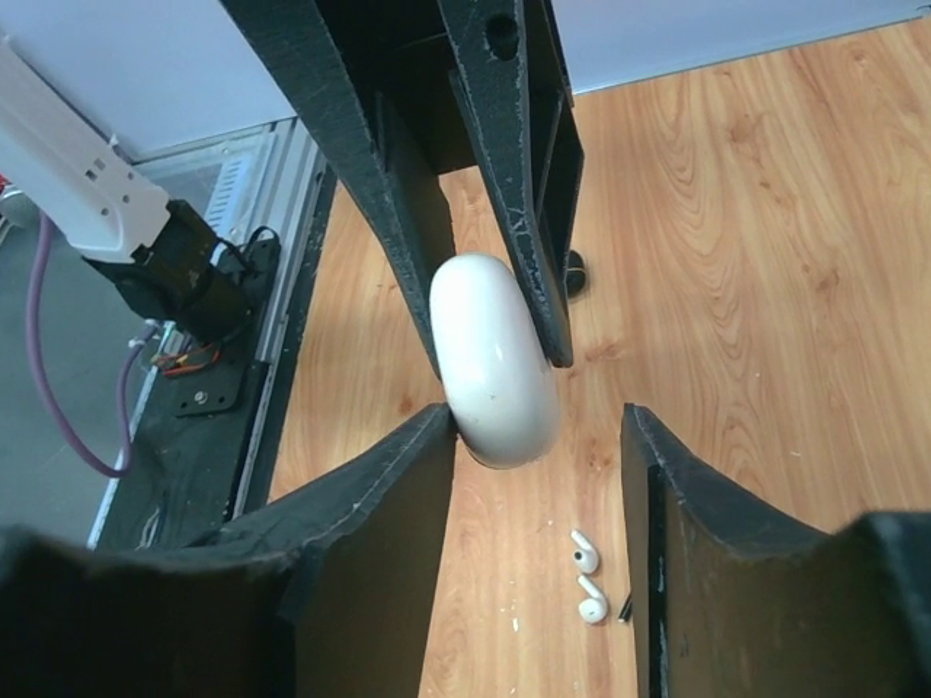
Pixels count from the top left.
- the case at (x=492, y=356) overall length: 5.1cm
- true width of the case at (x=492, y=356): 2.3cm
